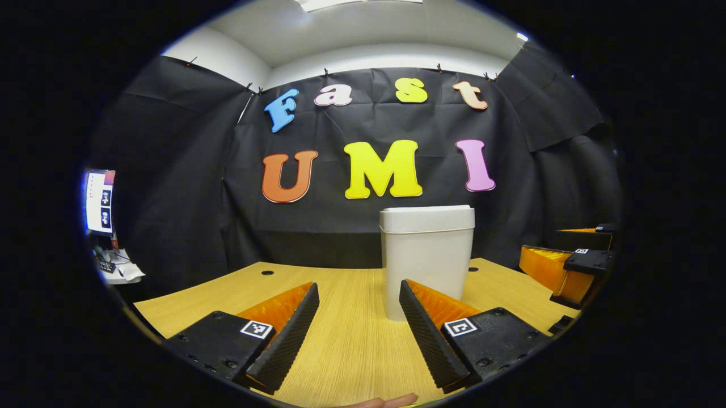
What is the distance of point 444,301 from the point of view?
0.102 m

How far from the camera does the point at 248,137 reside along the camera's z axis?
0.774 meters

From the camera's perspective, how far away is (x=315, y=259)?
28.40 inches

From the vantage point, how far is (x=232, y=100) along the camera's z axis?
2.268 ft

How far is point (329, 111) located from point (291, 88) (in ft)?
1.234

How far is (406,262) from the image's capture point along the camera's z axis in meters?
0.298

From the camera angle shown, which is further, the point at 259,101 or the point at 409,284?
the point at 259,101

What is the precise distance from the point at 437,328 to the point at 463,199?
2.476 feet

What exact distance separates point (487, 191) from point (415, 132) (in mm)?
469

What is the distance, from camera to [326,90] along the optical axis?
805mm

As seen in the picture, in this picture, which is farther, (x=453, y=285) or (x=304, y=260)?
(x=304, y=260)

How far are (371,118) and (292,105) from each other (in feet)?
1.506

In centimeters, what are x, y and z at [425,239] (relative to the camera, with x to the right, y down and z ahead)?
(11.0, 5.8, 29.0)

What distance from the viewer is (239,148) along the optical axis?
75.9cm

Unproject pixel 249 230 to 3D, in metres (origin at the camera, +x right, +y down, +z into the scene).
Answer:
(-0.522, 0.113, 0.734)

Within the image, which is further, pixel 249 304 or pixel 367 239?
pixel 367 239

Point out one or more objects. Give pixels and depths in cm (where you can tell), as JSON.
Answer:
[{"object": "small screen", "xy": [99, 201]}, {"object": "garbage bin", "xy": [426, 258], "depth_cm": 29.3}]

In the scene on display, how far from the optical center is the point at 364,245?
70.6 cm
